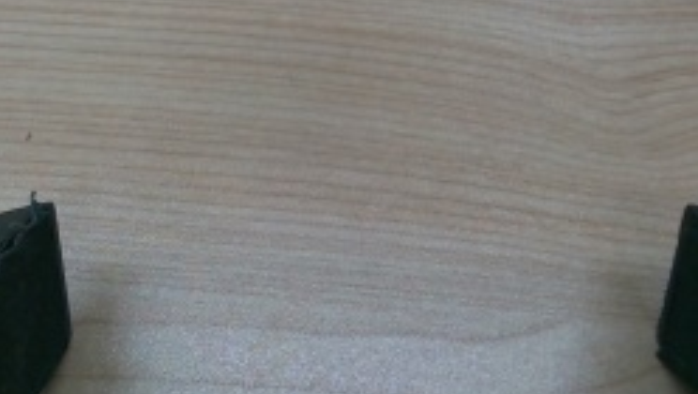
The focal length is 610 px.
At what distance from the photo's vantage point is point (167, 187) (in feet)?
0.350

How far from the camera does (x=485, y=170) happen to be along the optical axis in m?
0.111

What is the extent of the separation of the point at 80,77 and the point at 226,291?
0.175ft

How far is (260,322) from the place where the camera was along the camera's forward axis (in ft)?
0.318

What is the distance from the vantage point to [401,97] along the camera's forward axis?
0.117 metres

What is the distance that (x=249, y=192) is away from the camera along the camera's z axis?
0.107 meters

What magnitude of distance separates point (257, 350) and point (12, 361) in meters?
0.036

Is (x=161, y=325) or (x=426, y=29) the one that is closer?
(x=161, y=325)

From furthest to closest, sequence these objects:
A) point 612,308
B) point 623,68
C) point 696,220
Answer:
point 623,68
point 612,308
point 696,220

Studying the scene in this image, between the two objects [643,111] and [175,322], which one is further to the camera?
[643,111]

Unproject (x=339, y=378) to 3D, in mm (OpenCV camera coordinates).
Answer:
(-2, 28, 94)

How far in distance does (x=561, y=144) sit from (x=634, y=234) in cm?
2.0

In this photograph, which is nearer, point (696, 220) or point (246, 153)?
point (696, 220)

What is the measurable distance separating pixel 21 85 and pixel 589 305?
0.361ft

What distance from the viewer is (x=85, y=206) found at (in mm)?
104

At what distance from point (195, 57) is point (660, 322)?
0.094m

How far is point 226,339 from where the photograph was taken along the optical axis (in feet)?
0.314

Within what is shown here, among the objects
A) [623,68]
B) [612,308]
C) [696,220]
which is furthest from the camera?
[623,68]

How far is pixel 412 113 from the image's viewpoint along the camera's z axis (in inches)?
4.56

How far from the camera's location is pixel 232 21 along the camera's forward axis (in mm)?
123

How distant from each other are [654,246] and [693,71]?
0.133ft

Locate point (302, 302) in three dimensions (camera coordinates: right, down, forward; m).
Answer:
(-0.008, 0.017, 0.099)

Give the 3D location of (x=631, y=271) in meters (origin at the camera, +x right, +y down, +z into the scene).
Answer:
(0.047, 0.012, 0.104)
